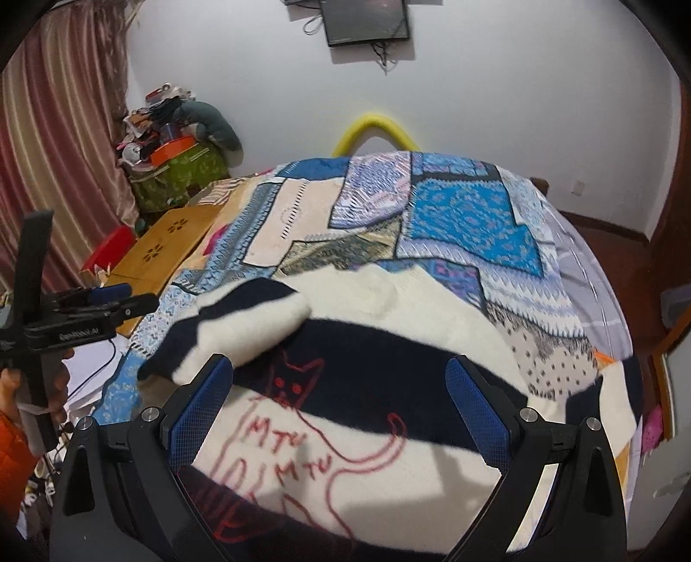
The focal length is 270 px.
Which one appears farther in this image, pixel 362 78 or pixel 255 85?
pixel 255 85

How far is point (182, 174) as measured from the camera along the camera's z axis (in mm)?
1245

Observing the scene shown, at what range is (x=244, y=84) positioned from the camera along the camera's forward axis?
1.169m

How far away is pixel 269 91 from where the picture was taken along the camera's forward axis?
118.6 cm

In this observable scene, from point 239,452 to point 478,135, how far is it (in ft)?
5.072

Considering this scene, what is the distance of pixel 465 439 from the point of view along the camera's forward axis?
18.2 cm

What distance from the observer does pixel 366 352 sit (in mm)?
248

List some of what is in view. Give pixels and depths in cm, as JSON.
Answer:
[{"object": "wooden lap table", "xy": [169, 242], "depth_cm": 70.2}, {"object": "heaped green bag", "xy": [182, 173], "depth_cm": 124.0}, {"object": "patchwork quilt", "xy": [471, 216], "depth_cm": 48.4}]

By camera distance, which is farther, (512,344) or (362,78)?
(362,78)

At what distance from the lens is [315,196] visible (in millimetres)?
631

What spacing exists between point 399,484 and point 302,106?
1594 millimetres

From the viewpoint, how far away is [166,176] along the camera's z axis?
122.9cm

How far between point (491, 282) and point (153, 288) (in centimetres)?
72.9

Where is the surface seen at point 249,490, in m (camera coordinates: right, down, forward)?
(-0.064, 0.148, 0.145)

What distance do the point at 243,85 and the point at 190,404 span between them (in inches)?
67.74

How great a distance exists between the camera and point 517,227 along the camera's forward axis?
0.420 m

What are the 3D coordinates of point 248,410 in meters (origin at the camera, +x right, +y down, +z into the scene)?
(-0.083, 0.115, 0.222)

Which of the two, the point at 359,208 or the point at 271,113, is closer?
the point at 359,208
